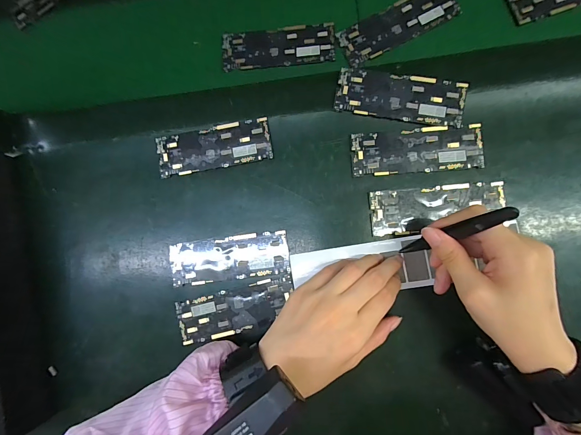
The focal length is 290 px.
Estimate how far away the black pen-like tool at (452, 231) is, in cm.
23.5
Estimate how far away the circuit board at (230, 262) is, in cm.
30.3
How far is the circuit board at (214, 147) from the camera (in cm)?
31.2
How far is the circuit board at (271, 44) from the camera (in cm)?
31.9
